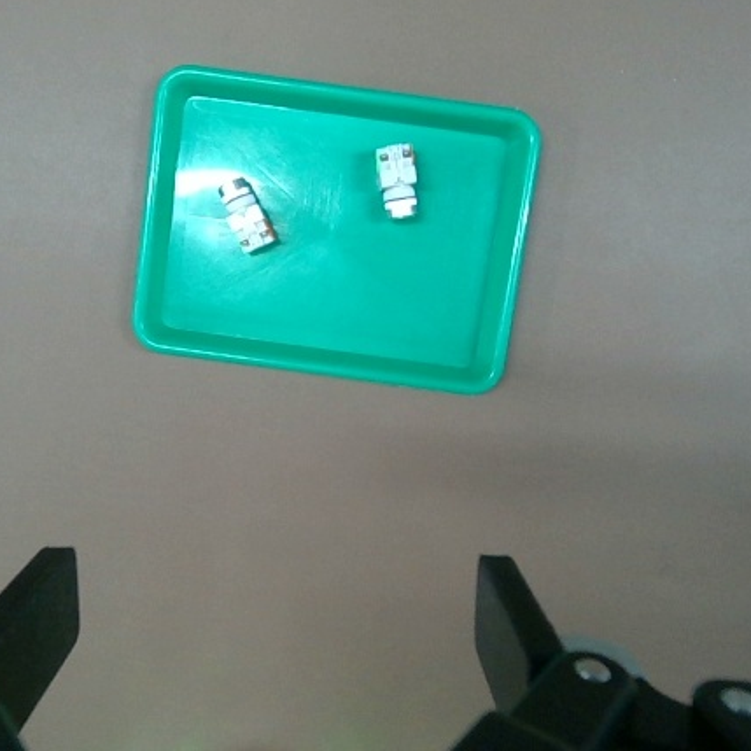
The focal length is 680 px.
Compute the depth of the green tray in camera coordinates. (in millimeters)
Roughly 630 mm from the viewpoint.

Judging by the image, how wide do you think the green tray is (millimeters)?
Probably around 336 mm.

